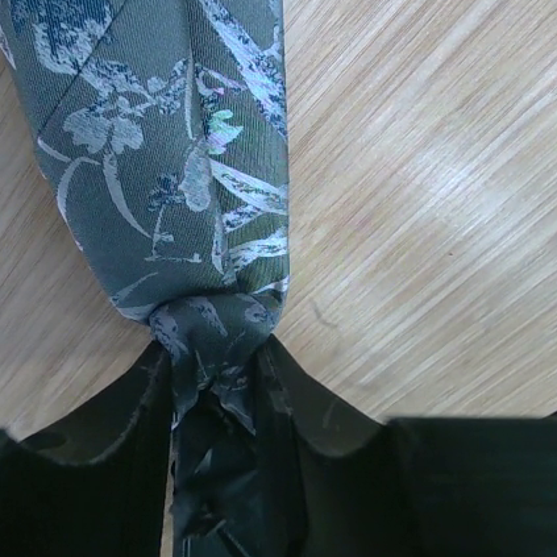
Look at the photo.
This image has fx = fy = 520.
Taken left-right from the claw, the fabric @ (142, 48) is located 1.0 cm to the left.
